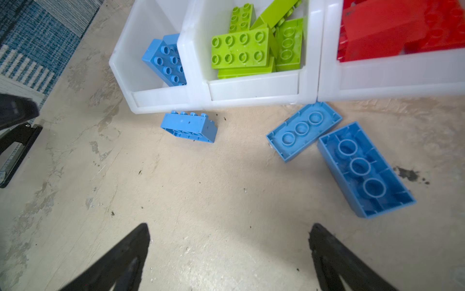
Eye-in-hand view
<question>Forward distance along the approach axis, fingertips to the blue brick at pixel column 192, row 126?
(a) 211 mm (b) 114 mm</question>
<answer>b</answer>
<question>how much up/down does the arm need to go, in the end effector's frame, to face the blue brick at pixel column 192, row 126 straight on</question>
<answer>20 mm up.</answer>
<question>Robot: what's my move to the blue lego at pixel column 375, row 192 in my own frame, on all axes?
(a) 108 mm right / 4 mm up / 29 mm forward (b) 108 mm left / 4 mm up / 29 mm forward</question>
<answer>a</answer>
